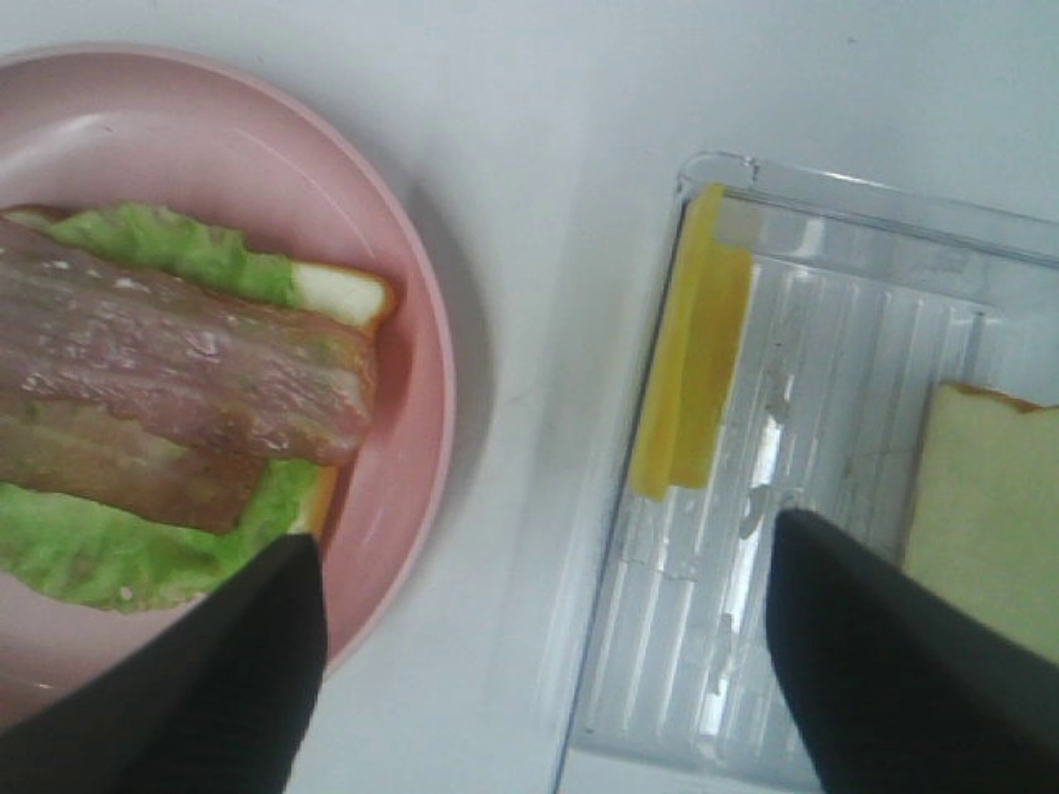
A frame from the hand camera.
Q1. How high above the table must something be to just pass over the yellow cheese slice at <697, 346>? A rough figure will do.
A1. about 73 millimeters

